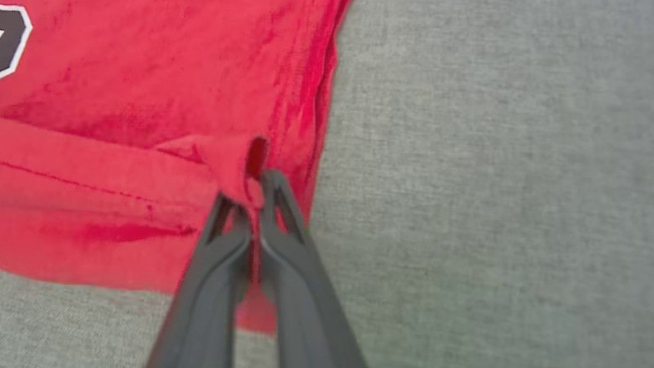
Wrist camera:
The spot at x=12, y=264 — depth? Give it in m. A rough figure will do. The spot at x=12, y=264 appears at a camera distance of 0.14 m.
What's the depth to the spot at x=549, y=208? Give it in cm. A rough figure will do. The spot at x=549, y=208 has a depth from the camera of 16 cm.
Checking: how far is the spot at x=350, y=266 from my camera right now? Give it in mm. From where the picture was taken, the spot at x=350, y=266 is about 147 mm away.
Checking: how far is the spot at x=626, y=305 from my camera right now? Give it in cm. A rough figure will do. Seen from the camera, the spot at x=626, y=305 lies at a depth of 15 cm.
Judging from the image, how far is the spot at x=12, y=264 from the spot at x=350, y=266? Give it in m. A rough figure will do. A straight line from the spot at x=12, y=264 to the spot at x=350, y=266 would be 0.13 m long.
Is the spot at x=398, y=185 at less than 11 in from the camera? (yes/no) Yes
